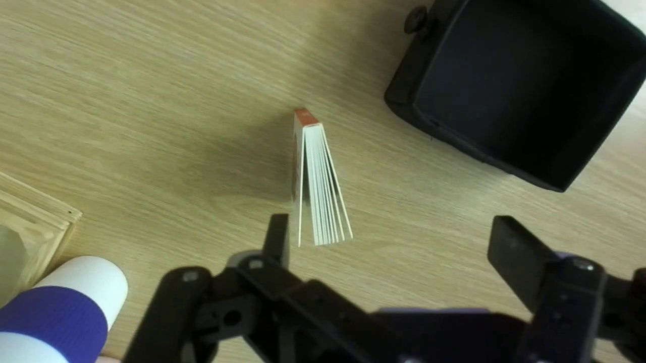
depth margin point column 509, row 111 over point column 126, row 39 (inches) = 2.1
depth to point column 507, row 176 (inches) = 14.8
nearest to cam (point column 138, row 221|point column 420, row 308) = point column 138, row 221
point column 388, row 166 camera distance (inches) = 14.0
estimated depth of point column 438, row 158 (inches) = 14.2
